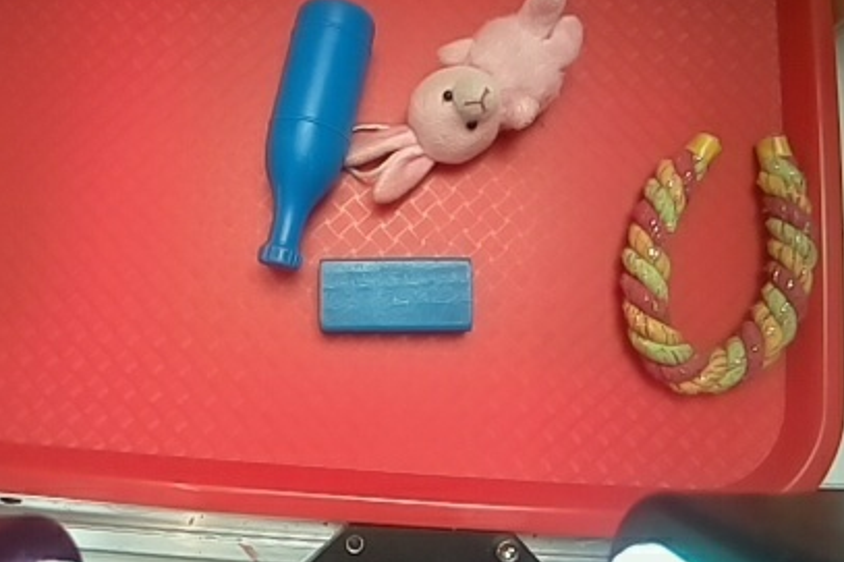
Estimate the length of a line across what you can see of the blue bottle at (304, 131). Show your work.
Real span ≈ 3.1 cm
Edges: (272, 124), (348, 142)
Span in the image = sqrt((348 - 272)^2 + (142 - 124)^2) = 78 px
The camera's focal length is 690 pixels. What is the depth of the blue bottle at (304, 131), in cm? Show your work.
Depth = focal length * real span / span in the image = 690 * 3.1 / 78 = 27.4 cm
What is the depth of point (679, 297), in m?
0.282
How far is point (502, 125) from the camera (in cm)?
26.8
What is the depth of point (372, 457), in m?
0.281
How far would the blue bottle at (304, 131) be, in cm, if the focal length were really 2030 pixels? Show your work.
Depth = focal length * real span / span in the image = 2030 * 3.1 / 78 = 80.7 cm
